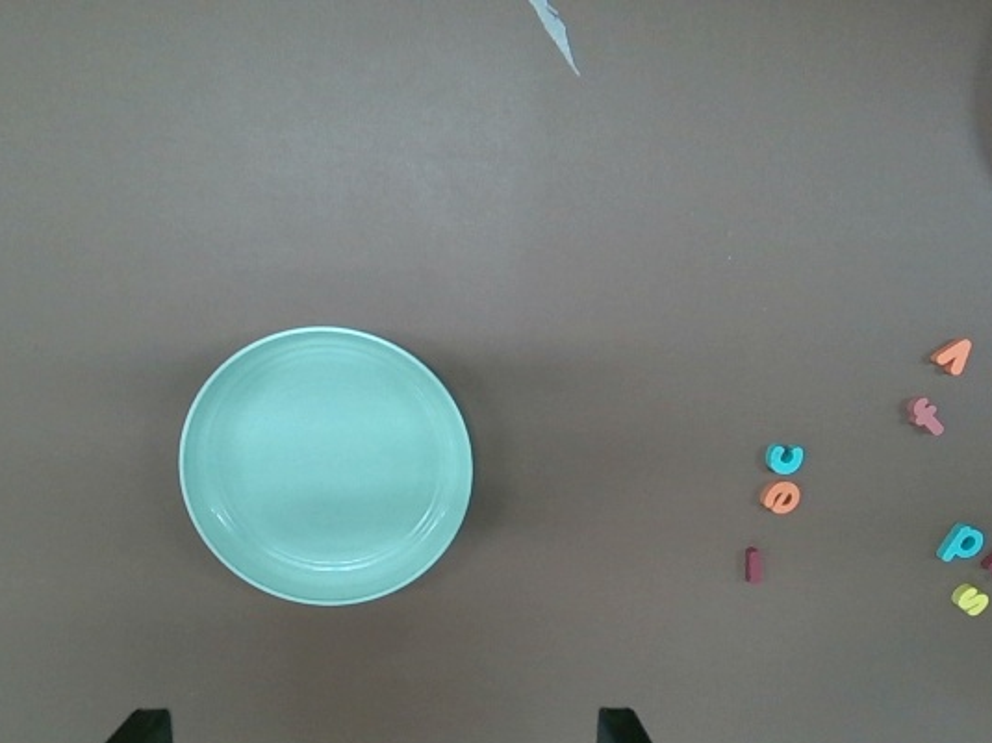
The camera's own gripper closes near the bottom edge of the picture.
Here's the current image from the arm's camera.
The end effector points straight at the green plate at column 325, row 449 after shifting 2.6 in to the left and 1.4 in up.
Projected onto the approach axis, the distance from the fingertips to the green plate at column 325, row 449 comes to 13.6 in.
